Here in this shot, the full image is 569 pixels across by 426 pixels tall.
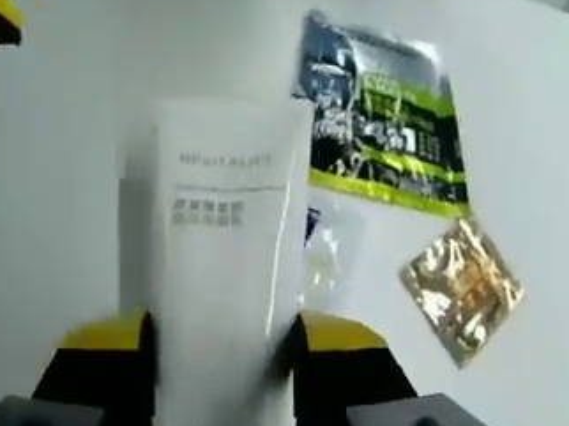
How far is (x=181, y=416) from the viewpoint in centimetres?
10.1

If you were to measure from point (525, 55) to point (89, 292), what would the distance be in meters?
0.451

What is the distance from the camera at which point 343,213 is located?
0.194 metres

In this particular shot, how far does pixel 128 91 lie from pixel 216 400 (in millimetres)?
182

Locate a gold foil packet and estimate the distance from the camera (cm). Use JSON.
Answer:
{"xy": [463, 285], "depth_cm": 18.7}

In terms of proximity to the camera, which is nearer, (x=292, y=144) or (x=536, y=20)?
(x=292, y=144)

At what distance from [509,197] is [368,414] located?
21.5 centimetres

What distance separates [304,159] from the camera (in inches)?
5.23

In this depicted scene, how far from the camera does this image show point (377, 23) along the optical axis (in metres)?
0.286

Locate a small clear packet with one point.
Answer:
[326, 258]

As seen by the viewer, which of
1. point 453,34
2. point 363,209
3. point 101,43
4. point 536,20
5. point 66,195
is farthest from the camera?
point 536,20

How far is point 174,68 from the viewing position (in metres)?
0.219

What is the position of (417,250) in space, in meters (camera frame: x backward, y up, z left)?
(-0.192, -0.021, -0.072)

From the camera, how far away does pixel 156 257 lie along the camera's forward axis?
0.375ft

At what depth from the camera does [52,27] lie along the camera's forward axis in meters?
0.220

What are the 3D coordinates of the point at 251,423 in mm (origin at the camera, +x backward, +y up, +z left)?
(-104, -66, 8)

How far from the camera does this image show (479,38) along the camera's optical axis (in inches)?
12.60

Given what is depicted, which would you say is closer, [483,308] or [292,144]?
[292,144]

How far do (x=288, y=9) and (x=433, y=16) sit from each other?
0.520 ft

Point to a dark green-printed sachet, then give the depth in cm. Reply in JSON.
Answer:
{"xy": [384, 112], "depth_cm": 23.1}
